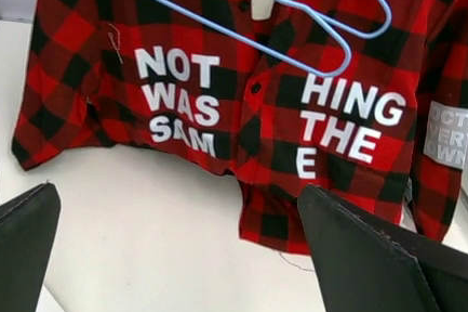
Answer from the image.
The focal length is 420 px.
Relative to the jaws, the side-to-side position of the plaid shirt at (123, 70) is 0.074 metres left.
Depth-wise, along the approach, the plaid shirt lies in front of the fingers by 0.301 metres.
